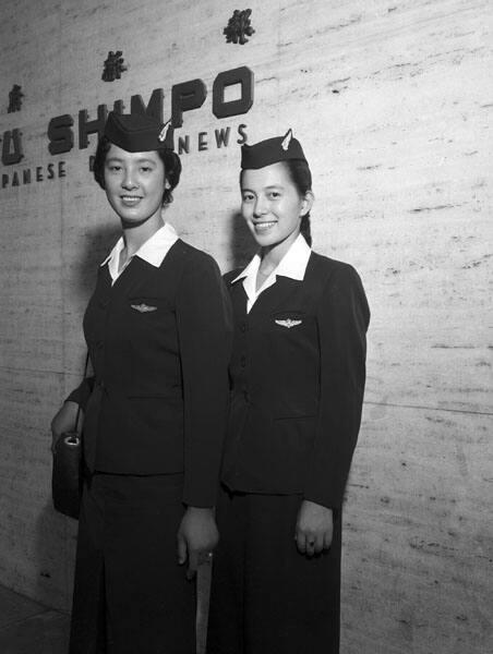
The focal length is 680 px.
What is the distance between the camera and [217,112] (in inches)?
102

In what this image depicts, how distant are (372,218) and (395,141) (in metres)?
0.25

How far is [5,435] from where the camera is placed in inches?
142

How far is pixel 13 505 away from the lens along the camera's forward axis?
357 centimetres

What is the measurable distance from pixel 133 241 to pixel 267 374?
1.84 feet

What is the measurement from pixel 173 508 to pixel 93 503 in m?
0.26

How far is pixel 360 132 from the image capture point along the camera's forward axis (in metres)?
2.25

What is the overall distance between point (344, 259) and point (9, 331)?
6.66 feet

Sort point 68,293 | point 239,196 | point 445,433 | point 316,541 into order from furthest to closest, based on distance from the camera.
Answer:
point 68,293
point 239,196
point 445,433
point 316,541

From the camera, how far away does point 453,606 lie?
2.14 m

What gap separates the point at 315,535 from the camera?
171cm

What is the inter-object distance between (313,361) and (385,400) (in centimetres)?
55

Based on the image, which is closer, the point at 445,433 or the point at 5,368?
the point at 445,433

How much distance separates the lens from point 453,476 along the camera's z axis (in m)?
2.12

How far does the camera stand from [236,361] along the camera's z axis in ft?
6.23

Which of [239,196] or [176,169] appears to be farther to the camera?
[239,196]

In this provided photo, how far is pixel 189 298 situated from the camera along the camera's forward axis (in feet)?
5.76

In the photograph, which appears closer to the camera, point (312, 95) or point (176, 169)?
point (176, 169)

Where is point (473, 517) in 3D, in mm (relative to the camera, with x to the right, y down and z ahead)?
(703, 588, 2088)

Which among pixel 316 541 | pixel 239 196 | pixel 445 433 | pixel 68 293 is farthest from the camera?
pixel 68 293

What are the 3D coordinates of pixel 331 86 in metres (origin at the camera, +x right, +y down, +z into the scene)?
(0.29, -0.82, 2.31)

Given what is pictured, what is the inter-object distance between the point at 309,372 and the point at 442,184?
2.51ft

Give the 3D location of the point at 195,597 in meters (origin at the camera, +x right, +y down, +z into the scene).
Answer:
(-0.14, 0.74, 1.85)
